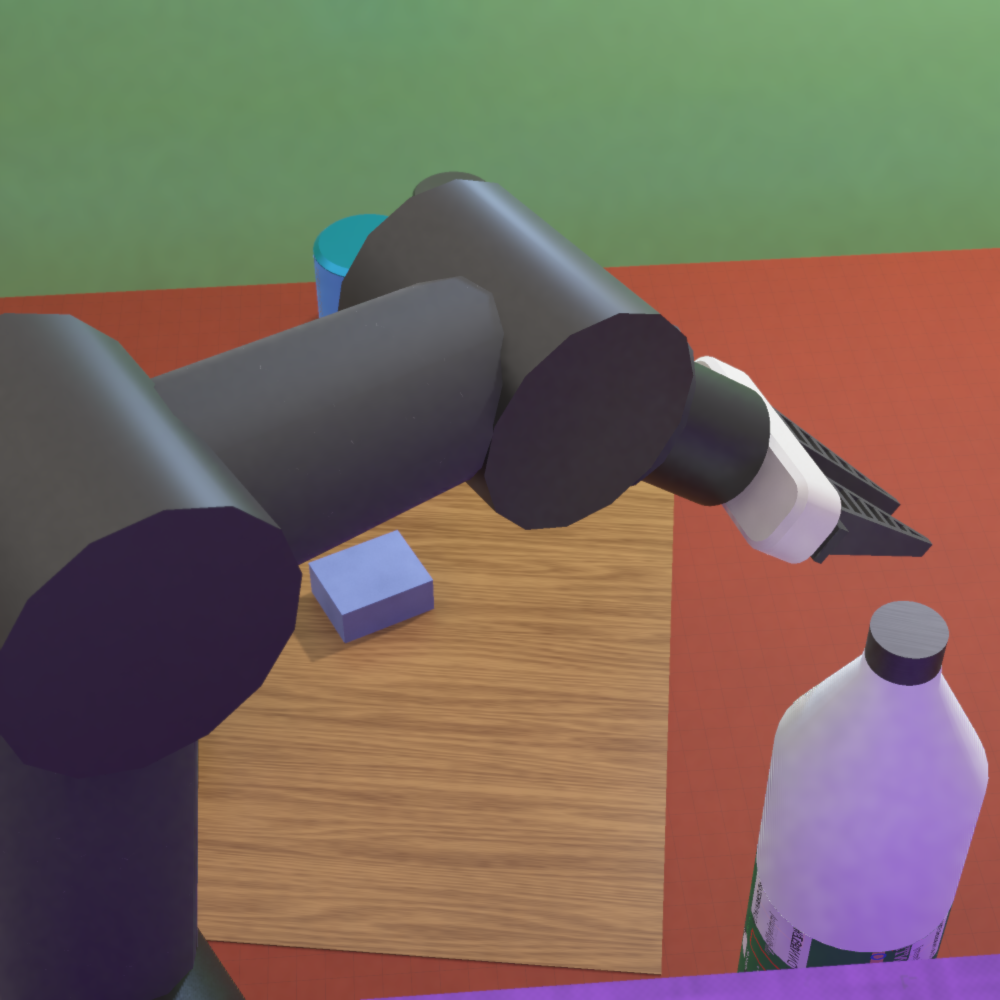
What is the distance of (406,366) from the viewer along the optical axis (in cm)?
65.1

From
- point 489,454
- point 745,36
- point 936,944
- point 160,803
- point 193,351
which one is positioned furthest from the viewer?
point 745,36

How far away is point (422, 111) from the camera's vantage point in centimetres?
144.5

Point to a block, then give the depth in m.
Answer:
(371,586), 1.101 m

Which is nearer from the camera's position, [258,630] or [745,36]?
[258,630]

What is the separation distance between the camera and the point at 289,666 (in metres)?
1.09

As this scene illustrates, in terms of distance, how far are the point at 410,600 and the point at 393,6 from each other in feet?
1.71

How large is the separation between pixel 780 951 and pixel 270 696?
0.39 metres

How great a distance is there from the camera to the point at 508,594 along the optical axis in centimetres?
113.1

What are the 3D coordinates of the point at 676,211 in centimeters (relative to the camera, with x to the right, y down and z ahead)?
(15.1, -24.7, 153.1)

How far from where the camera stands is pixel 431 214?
738mm

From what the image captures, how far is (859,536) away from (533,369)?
0.767 ft

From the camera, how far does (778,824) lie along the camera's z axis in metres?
0.75

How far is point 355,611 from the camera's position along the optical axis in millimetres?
1088

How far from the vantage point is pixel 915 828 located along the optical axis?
0.71m

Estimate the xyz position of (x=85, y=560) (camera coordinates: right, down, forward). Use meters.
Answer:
(-0.117, 0.017, 0.508)

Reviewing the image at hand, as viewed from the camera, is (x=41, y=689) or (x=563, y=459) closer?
(x=41, y=689)

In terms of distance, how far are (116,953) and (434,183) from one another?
0.73m
